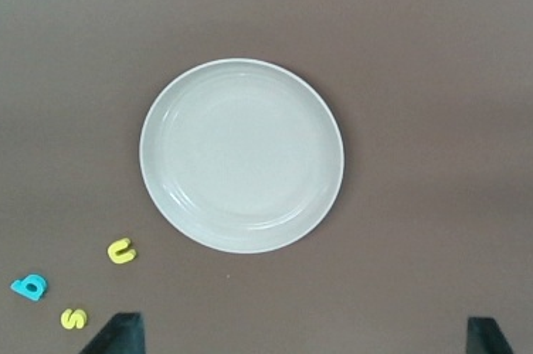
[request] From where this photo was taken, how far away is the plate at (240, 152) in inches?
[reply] 21.8
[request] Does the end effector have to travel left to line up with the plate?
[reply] Yes
